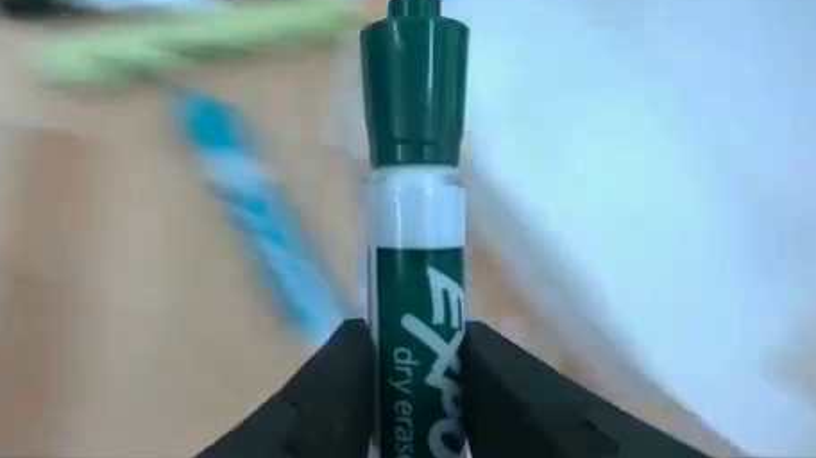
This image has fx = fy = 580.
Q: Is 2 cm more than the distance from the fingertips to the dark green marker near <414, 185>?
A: Nope.
